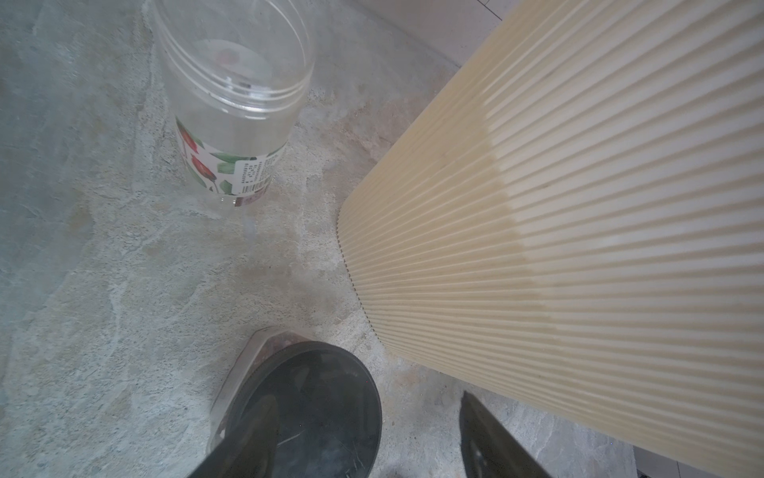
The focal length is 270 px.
Compute the left/right, up/down and forward/back components of the move to the lid at (306, 409), in the hand frame. (in m) Count right and down and forward as positive. -0.034, 0.043, 0.027
Find the gripper displacement, left-right and up-down in the camera view, that aligns it with the labelled jar at (236, 111). (in m) Use signs: + is right and down. -0.059, -0.086
How far must I push the gripper forward so the fingertips line up with the labelled jar at (236, 111) in m? 0.068
